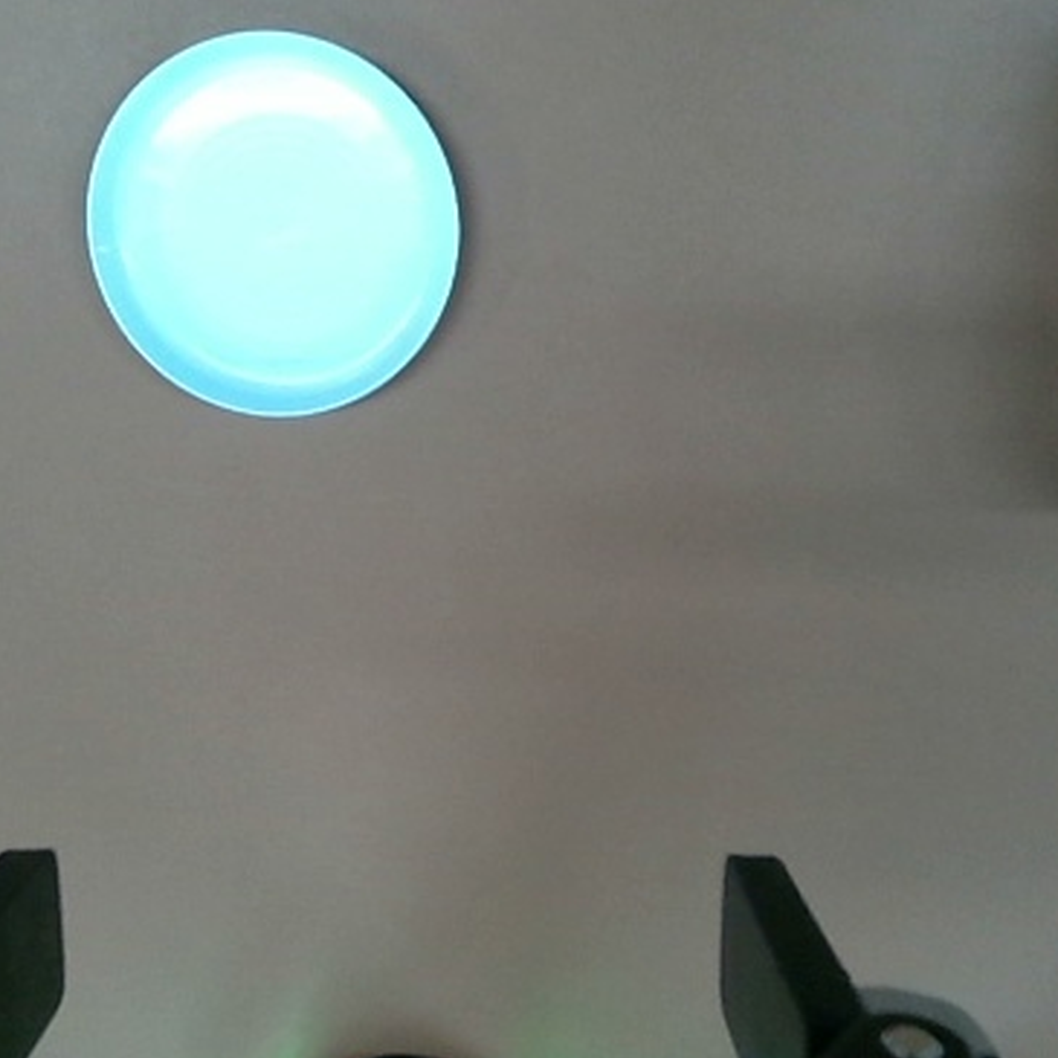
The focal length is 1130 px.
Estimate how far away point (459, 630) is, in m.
0.621
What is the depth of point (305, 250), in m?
0.563
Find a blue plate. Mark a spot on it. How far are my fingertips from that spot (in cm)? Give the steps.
Where the fingertips would meet: pixel (390, 918), depth ≈ 16.4 cm
Blue plate: pixel (268, 204), depth ≈ 55.7 cm
Ahead = object depth - fingertip depth = 55.7 - 16.4 = 39.3 cm
Right of the fingertips ≈ -8.6 cm
Down from the fingertips ≈ -20.6 cm
Straight-line distance = √(ahead² + right² + down²) = √(39.3² + (-8.6)² + (-20.6)²) = 45.2 cm
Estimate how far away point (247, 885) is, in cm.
67.7
